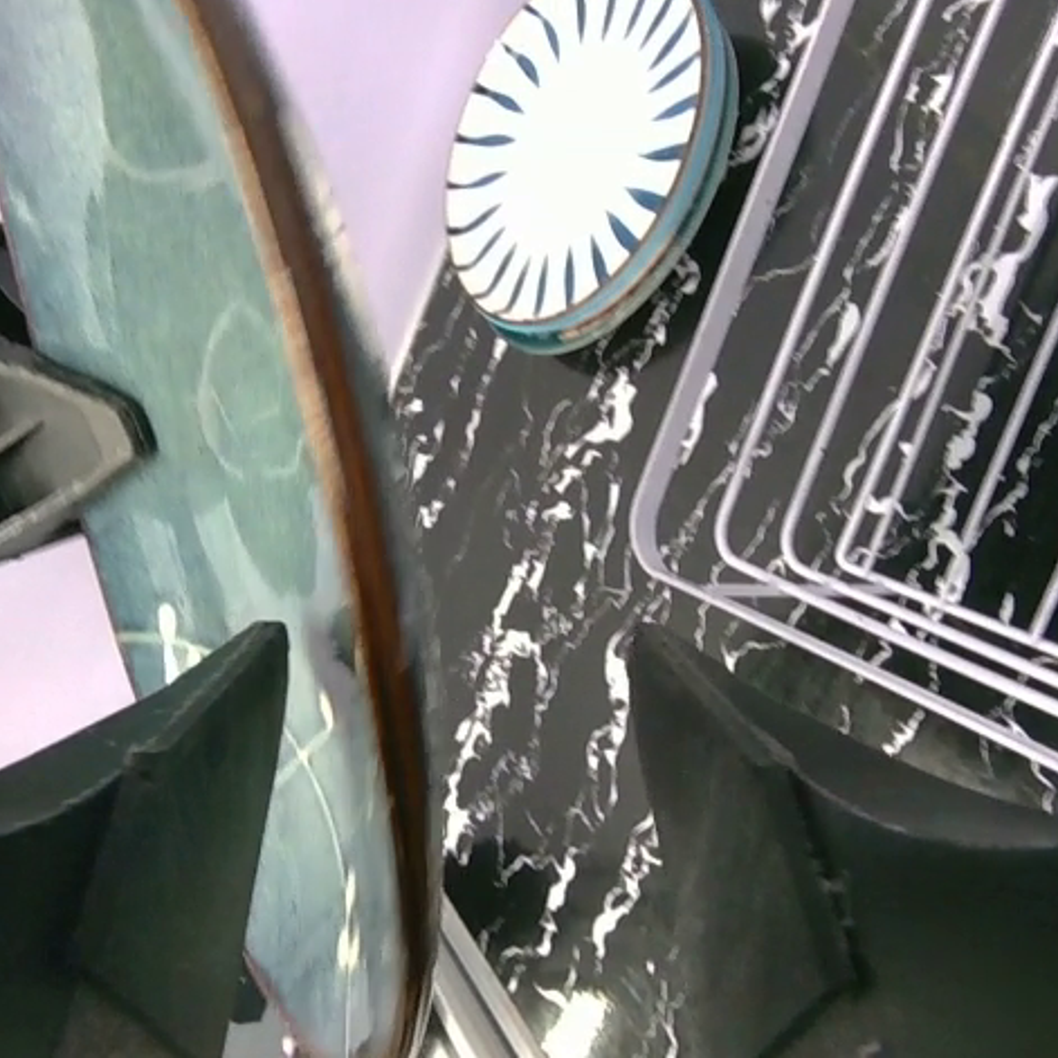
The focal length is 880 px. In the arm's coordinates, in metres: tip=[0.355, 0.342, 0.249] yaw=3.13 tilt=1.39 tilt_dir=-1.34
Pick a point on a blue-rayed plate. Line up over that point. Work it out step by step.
Blue-rayed plate: at (600, 113)
Where the gripper would land: (1037, 757)
Offset right in the picture ≈ -0.116 m
Offset up in the picture ≈ 0.354 m
Picture right, in the arm's axes = (cos(yaw), sin(yaw)) = (cos(3.13), sin(3.13)) = (-1.000, 0.012)
Picture up, in the arm's axes = (-sin(yaw), cos(yaw)) = (-0.012, -1.000)
Move = offset right × picture right + offset up × picture up = -0.116 × (-1.000, 0.012) + 0.354 × (-0.012, -1.000) = (0.112, -0.355) m
Target = tip + move = (0.355, 0.342) + (0.112, -0.355) = (0.467, -0.013) m
Distance to move = √(0.112² + (-0.355)²) = 0.372 m
Lined up before the move (within 0.02 m)? 0.372 ≥ 0.02, so no
